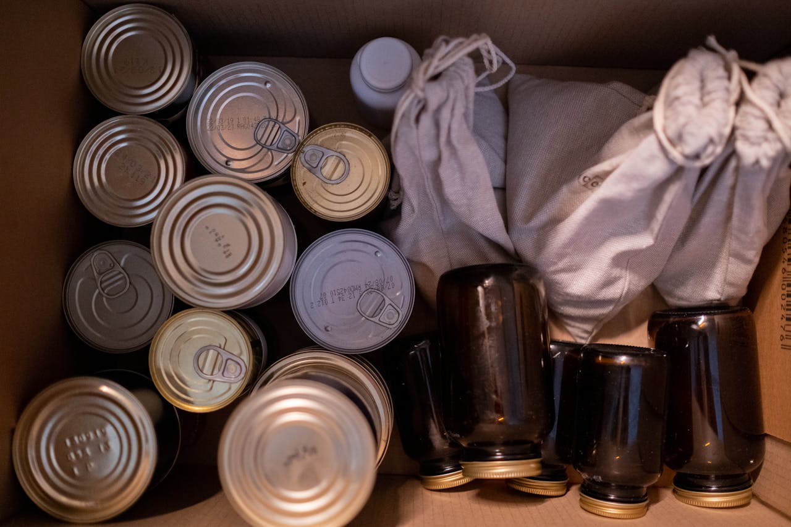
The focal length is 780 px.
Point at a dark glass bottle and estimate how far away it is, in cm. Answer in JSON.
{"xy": [495, 368], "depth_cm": 43.6}
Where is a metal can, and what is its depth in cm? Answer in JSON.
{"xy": [296, 456], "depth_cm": 40.8}
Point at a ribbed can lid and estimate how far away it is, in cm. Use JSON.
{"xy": [222, 244], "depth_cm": 43.3}
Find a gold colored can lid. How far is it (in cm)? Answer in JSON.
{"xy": [84, 450], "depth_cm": 43.5}
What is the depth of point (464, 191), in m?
0.465
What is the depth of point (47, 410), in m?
0.431
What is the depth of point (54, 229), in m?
0.473
